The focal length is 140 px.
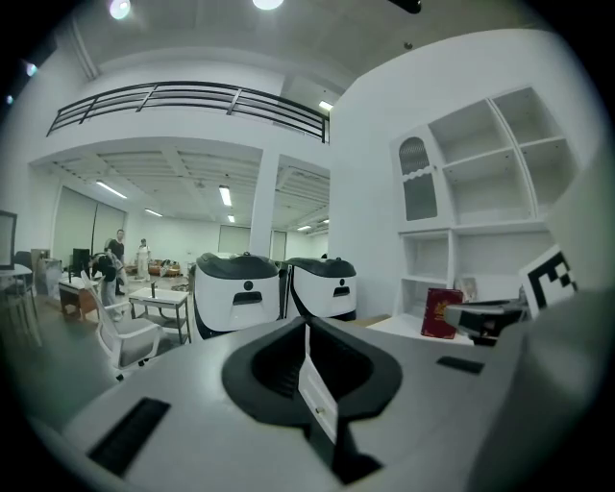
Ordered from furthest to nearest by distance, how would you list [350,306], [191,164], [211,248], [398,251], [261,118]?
[211,248] → [191,164] → [261,118] → [350,306] → [398,251]

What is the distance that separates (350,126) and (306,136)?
640mm

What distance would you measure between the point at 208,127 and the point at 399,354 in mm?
2263

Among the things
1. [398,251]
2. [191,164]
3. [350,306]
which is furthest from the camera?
[191,164]

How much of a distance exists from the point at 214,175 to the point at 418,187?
3331 millimetres

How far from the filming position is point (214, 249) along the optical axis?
5122 mm

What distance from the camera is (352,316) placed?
1.099 m

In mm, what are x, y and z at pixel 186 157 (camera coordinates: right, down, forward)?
(-2062, -1526, 1853)

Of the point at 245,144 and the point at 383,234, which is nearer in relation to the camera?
the point at 383,234

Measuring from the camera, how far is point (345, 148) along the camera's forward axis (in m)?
1.688

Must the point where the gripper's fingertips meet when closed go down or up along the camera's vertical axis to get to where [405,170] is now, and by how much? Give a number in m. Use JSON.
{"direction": "up", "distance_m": 0.509}

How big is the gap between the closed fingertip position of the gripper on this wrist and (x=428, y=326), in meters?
0.744

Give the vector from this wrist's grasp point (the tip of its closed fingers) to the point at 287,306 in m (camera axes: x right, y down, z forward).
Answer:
(-0.160, 0.442, 1.017)

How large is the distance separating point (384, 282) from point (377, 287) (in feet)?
0.321

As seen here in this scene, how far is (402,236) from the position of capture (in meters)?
0.762

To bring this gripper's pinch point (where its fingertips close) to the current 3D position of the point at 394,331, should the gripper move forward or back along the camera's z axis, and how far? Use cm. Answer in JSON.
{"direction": "forward", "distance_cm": 47.3}

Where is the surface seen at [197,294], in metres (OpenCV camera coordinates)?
(-0.619, 0.280, 0.690)

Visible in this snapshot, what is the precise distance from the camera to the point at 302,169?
200.4cm

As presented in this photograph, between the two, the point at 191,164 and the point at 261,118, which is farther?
the point at 191,164

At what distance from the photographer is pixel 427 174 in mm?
604

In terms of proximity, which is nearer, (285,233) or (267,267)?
(267,267)

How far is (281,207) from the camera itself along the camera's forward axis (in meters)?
4.490

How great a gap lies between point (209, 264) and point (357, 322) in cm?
95.5

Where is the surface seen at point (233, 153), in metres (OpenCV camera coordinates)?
(-0.953, -1.198, 1.586)

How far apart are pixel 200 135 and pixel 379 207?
2113mm

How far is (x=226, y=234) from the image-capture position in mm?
4878

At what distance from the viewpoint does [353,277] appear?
1.125 metres
